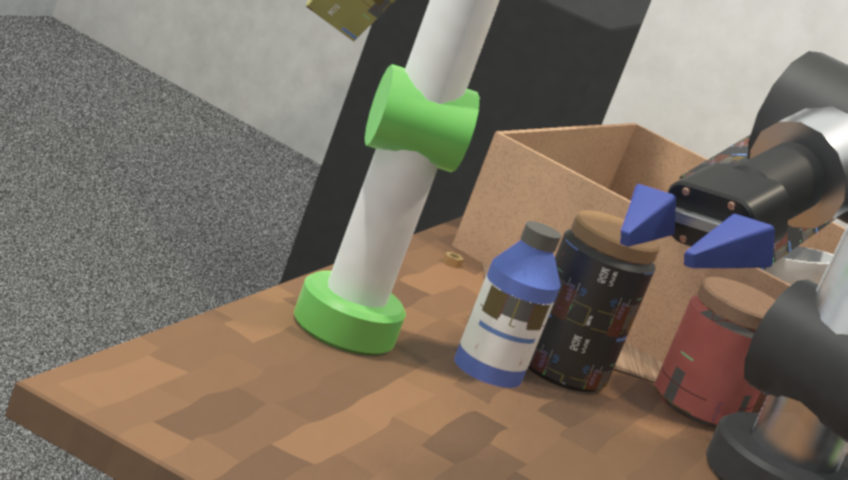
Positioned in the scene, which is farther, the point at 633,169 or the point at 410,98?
the point at 633,169

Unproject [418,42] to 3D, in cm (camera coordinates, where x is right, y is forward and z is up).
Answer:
(-0.4, 143.3, 14.9)

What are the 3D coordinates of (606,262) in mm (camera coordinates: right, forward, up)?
(147, 1532, -18)

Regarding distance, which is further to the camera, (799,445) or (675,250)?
(675,250)

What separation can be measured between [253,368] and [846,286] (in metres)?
0.458

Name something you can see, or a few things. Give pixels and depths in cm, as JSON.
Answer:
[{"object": "jar", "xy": [713, 352], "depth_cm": 157.9}, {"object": "nut", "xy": [453, 260], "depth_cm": 176.0}]

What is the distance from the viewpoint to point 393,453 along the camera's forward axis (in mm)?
1334

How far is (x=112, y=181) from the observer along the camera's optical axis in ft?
14.012

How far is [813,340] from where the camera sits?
1.462 metres

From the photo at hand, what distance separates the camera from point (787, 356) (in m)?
1.470

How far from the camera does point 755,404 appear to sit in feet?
5.478

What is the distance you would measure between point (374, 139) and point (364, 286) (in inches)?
4.70

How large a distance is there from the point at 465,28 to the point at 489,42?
6.502 ft

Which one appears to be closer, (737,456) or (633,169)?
(737,456)

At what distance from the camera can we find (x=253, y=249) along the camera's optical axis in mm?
4182

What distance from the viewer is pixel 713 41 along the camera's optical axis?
7.319 feet

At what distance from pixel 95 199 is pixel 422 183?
9.063 ft

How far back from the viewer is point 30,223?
12.675 ft
